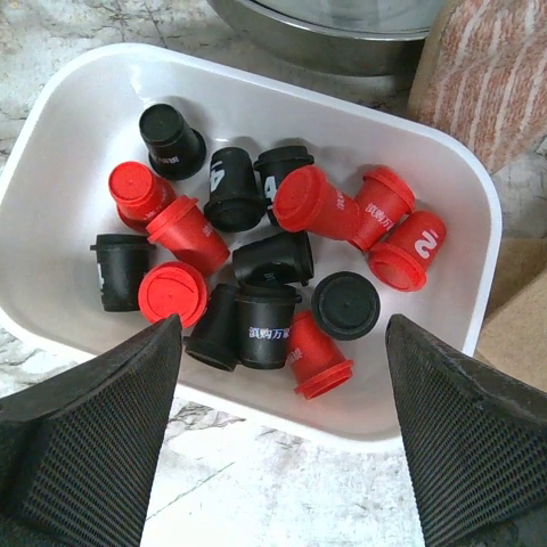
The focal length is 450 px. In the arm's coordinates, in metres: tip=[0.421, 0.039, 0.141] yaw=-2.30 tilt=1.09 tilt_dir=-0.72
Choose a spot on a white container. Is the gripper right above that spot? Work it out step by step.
White container: pixel (49, 211)
Spot straight below the gripper: (280, 344)
Offset right in the picture ≈ -0.132 m
Offset up in the picture ≈ 0.074 m
Picture right, in the arm's axes = (cos(yaw), sin(yaw)) = (cos(-2.30), sin(-2.30)) = (-0.666, -0.746)
Picture up, in the arm's axes = (-sin(yaw), cos(yaw)) = (0.746, -0.666)
Move = offset right * picture right + offset up * picture up = -0.132 * (-0.666, -0.746) + 0.074 * (0.746, -0.666) = (0.143, 0.049) m
Goal = tip + move = (0.421, 0.039) + (0.143, 0.049) = (0.564, 0.088) m
Length of the move = sqrt(0.143^2 + 0.049^2) = 0.151 m
Lined up (within 0.02 m)? 0.151 >= 0.02, so no
